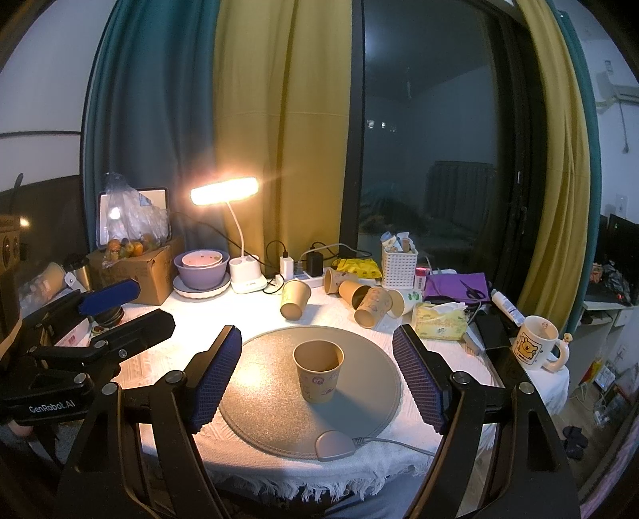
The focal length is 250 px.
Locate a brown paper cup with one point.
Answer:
(318, 371)

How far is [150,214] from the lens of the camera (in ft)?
1.913

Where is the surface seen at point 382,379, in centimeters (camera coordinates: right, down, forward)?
(11.5, 20.6, 38.3)

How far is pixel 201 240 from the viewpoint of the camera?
0.726 m

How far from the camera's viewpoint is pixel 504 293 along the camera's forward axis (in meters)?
0.958

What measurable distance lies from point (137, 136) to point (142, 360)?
24.71 inches

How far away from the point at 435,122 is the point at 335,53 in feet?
1.689

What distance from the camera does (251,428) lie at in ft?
0.932

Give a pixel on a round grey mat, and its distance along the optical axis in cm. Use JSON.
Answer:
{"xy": [279, 411], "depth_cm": 32.1}

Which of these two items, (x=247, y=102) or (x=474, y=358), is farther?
(x=247, y=102)

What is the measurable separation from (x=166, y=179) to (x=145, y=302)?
0.382m

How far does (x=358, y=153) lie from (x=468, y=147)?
22.85 inches

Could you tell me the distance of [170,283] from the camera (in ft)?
2.035

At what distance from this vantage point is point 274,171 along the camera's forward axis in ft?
2.160

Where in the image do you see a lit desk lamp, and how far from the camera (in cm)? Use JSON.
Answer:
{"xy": [223, 191], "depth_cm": 51.0}

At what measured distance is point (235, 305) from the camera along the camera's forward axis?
0.613m

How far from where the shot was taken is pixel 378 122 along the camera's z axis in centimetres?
72.2

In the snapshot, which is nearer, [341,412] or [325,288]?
[341,412]

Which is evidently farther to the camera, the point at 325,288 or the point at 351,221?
the point at 351,221

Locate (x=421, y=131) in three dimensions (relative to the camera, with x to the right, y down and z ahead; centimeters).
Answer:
(39.7, -48.9, 77.5)
